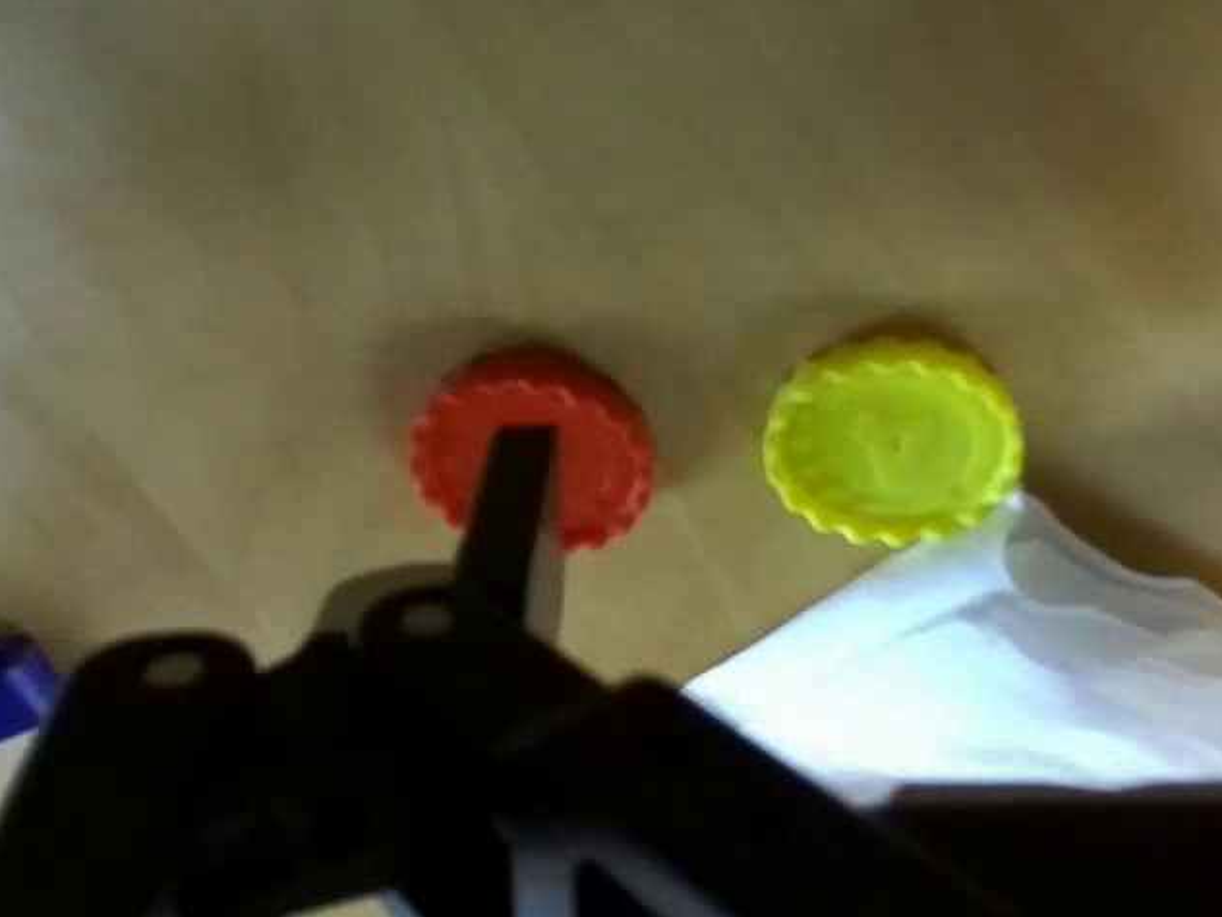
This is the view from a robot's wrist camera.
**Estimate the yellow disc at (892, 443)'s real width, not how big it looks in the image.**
approx. 32 mm

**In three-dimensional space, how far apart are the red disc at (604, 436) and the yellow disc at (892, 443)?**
approx. 37 mm

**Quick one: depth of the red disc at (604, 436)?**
approx. 182 mm

